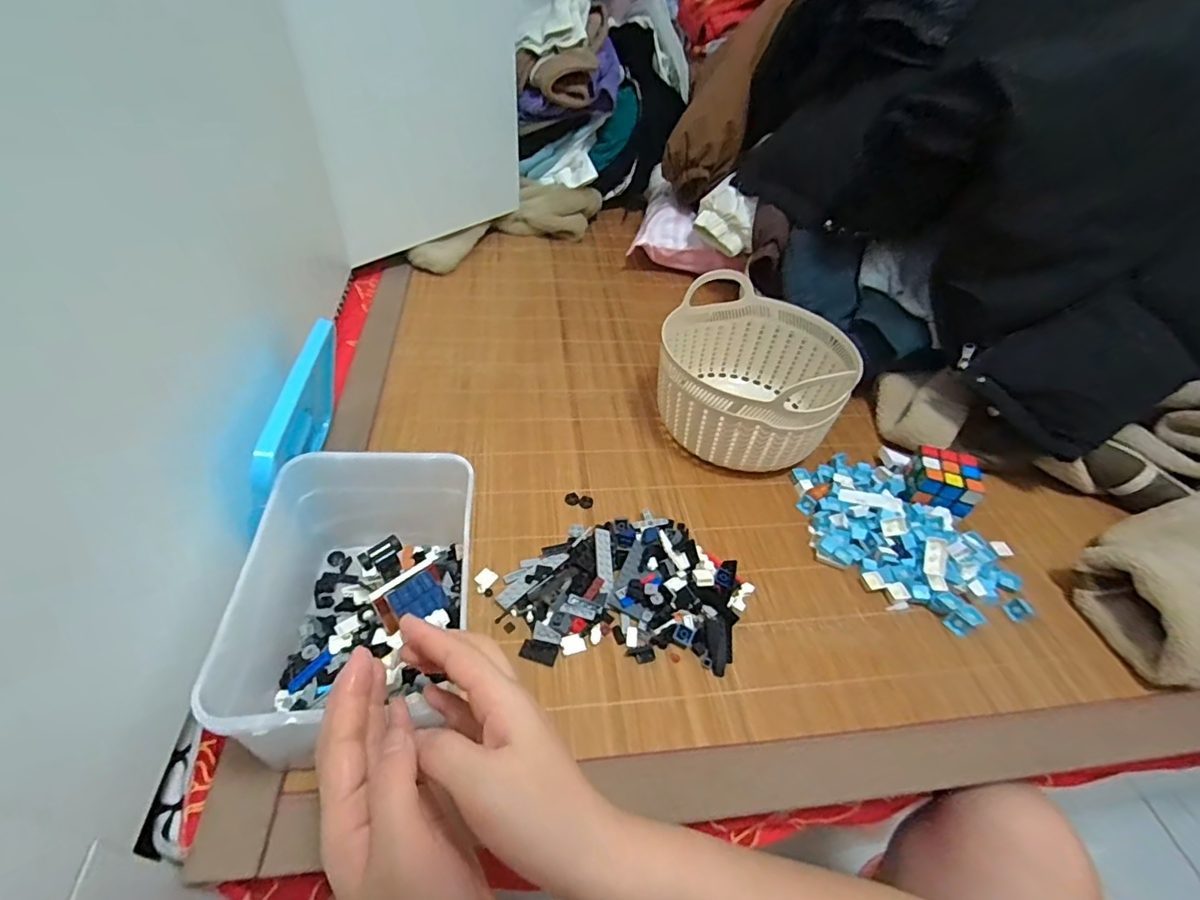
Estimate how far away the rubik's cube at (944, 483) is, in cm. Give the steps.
Edges: (906, 471), (982, 497)
True size ~ 9.0 cm
Size in pixels = sqrt((982 - 906)**2 + (497 - 471)**2) = 80 px
Focal length ~ 540 px
Depth = focal length * true size / size in pixels = 540 * 9.0 / 80 = 60.8 cm
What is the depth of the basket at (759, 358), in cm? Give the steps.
Edges: (663, 322), (836, 421)
True size ~ 24.3 cm
Size in pixels = sqrt((836 - 663)**2 + (421 - 322)**2) = 199 px
Depth = focal length * true size / size in pixels = 540 * 24.3 / 199 = 65.9 cm
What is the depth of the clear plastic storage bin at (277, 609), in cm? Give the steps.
Edges: (409, 453), (283, 769)
True size ~ 26.2 cm
Size in pixels = sqrt((409 - 283)**2 + (769 - 453)**2) = 340 px
Depth = focal length * true size / size in pixels = 540 * 26.2 / 340 = 41.6 cm
